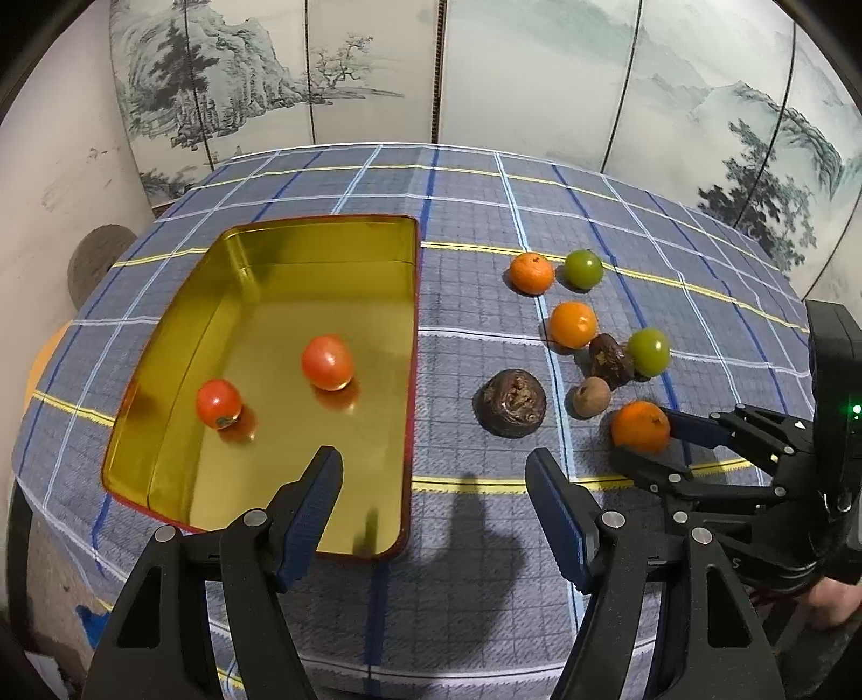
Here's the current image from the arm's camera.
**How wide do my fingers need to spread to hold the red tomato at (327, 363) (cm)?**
3.0 centimetres

